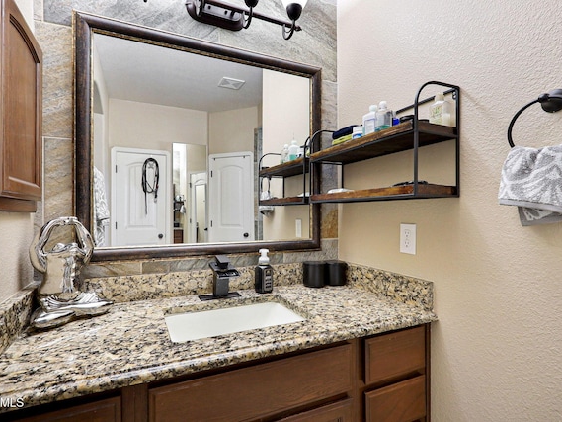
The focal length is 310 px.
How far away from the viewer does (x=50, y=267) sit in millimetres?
1024

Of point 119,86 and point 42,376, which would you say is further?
point 119,86

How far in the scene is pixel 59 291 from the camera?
1.03m

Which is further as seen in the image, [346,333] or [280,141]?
[280,141]

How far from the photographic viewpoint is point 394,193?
1.06 meters

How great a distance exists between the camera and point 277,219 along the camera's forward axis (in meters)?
1.60

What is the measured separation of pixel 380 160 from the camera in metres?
1.44

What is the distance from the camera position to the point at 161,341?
0.89m

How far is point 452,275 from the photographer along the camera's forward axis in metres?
1.13

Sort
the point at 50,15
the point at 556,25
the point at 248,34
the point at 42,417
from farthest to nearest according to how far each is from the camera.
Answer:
the point at 248,34, the point at 50,15, the point at 556,25, the point at 42,417

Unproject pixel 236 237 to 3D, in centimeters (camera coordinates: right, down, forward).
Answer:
(-22, 13, 150)

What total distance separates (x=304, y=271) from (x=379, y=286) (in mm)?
362

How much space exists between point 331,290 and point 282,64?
1.17m

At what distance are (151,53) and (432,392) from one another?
1.83 meters

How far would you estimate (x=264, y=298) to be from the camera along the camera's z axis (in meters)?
1.36

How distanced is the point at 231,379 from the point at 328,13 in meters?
1.84

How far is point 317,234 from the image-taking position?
1.67 metres

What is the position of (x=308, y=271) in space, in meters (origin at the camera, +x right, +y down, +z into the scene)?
(0.14, 0.30, 1.53)

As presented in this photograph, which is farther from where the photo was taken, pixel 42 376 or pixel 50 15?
pixel 50 15

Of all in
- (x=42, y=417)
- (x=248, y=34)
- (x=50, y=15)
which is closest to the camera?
(x=42, y=417)

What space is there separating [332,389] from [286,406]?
0.17 meters

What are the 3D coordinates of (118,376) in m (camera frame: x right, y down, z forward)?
(-0.38, 0.39, 0.71)

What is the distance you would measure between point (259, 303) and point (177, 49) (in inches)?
47.4
